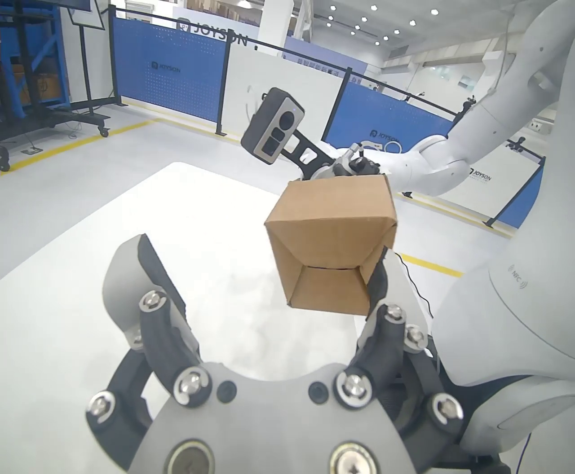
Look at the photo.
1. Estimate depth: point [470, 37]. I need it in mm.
3748
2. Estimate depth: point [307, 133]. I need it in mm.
2847
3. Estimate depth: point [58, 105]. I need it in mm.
2046
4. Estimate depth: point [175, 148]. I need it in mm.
2286
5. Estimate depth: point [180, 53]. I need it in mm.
2488
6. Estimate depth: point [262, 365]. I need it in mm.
323
